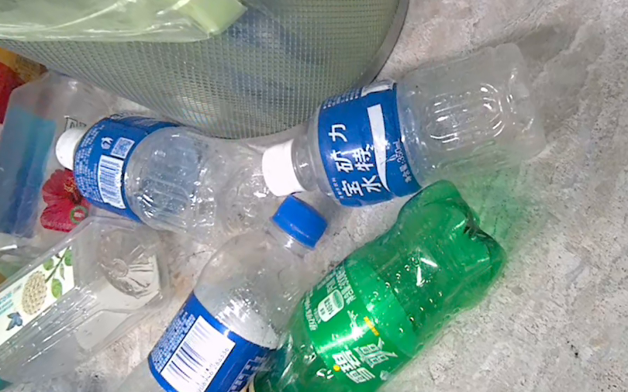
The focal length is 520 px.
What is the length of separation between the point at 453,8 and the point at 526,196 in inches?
5.22

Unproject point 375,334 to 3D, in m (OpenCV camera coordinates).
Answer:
(0.032, 0.061, 0.259)

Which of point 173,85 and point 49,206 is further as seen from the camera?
point 49,206

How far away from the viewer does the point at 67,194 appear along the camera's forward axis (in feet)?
1.39

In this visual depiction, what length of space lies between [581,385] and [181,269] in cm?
26.6

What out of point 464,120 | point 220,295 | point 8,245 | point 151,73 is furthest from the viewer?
point 8,245

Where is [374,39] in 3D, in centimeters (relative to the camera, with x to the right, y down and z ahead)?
(4.0, -9.5, 33.1)

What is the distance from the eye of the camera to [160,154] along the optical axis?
34.6 cm

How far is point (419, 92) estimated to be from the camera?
27.1cm

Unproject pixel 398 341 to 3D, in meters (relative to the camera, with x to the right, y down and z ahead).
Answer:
(0.043, 0.065, 0.260)

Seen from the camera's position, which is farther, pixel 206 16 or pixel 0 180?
pixel 0 180

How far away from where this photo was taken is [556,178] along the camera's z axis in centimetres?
28.3

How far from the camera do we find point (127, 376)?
1.298 feet

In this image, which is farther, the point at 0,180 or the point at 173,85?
the point at 0,180

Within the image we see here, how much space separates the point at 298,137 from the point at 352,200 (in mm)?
51

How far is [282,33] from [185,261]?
7.22 inches

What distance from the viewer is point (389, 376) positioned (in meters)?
0.27

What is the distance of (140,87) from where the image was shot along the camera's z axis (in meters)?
0.30

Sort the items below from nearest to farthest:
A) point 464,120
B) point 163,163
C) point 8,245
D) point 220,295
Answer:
point 464,120 → point 220,295 → point 163,163 → point 8,245

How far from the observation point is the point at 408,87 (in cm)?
27.7

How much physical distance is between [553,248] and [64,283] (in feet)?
0.93

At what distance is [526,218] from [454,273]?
0.219ft

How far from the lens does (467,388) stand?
28.6 cm
